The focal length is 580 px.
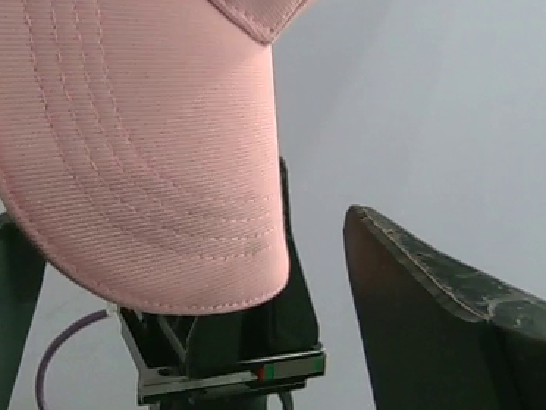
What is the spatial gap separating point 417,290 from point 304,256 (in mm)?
684

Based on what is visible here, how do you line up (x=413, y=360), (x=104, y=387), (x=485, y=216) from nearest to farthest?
1. (x=413, y=360)
2. (x=104, y=387)
3. (x=485, y=216)

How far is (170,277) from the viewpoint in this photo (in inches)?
5.48

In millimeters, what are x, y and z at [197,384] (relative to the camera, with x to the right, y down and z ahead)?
(-30, 70, 230)

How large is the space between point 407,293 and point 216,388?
149 mm

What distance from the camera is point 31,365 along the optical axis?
73.1 cm

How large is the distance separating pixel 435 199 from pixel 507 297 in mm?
732

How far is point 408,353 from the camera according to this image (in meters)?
0.104

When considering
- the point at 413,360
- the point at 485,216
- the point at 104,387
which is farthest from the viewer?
the point at 485,216

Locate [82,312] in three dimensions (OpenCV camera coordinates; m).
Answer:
(-0.246, 0.138, 0.738)

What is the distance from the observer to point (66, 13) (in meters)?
0.106

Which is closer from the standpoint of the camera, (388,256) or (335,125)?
(388,256)

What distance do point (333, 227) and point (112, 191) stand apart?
67.3cm

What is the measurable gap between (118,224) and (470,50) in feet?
2.546

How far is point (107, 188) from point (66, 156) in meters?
0.012

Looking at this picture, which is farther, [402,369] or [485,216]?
[485,216]

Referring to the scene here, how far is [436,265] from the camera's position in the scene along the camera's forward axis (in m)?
0.104

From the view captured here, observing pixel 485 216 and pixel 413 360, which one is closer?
pixel 413 360

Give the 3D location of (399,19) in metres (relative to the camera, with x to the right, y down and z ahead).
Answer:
(0.174, -0.254, 0.792)

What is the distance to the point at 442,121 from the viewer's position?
2.625 feet

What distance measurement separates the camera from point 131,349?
0.877 ft

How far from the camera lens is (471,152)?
2.643ft

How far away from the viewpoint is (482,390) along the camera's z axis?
7.6 centimetres
